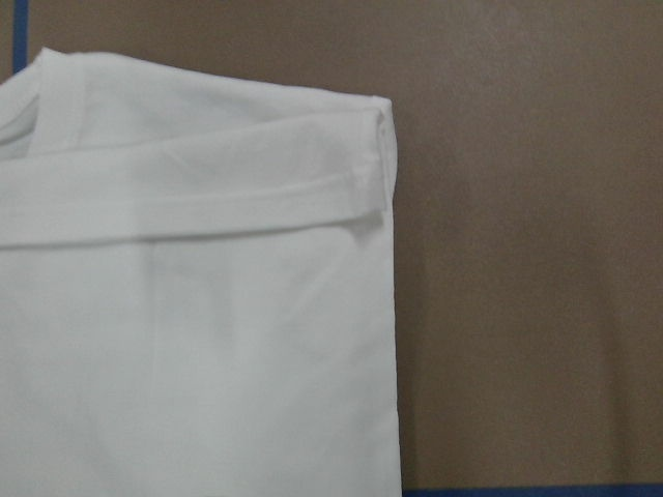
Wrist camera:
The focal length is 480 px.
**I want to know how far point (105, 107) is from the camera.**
~27.4 centimetres

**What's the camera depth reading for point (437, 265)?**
~23.7 centimetres

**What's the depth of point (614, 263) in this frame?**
~22.4 centimetres

